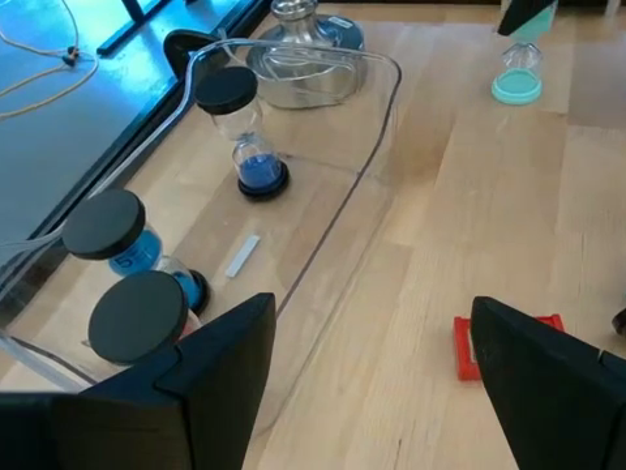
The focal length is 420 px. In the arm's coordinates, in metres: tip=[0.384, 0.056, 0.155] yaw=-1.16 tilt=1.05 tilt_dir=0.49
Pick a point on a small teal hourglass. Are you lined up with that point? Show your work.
Small teal hourglass: pixel (515, 72)
Spot straight below the gripper: (392, 459)
Error right in the image ~ 0.140 m
Error up in the image ~ 0.300 m
Image right, in the arm's axes = (cos(yaw), sin(yaw)) = (cos(-1.16), sin(-1.16)) = (0.399, -0.917)
Image up, in the arm's axes = (-sin(yaw), cos(yaw)) = (0.917, 0.399)
Move = error right * image right + error up * image up = 0.140 * (0.399, -0.917) + 0.300 * (0.917, 0.399) = (0.331, -0.009) m
New position = tip + move = (0.384, 0.056) + (0.331, -0.009) = (0.715, 0.047) m
Length of the move = sqrt(0.331**2 + (-0.009)**2) = 0.331 m
Lined up (within 0.02 m)? 0.331 >= 0.02, so no
